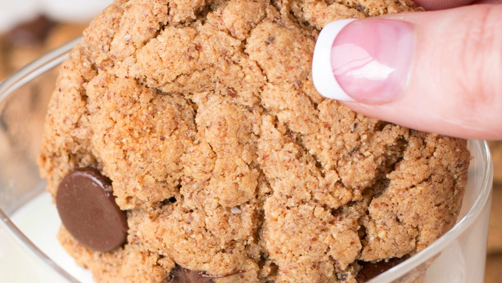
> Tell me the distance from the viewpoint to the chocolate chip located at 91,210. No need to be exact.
~24 cm.
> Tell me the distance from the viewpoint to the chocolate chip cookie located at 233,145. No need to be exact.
~23 cm.
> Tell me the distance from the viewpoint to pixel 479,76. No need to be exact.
~22 cm.
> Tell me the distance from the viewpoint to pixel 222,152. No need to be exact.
~23 cm.
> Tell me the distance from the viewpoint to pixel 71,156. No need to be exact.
~25 cm.
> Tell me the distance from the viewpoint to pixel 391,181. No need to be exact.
~24 cm.
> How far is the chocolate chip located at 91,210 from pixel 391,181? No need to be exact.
~4 cm.
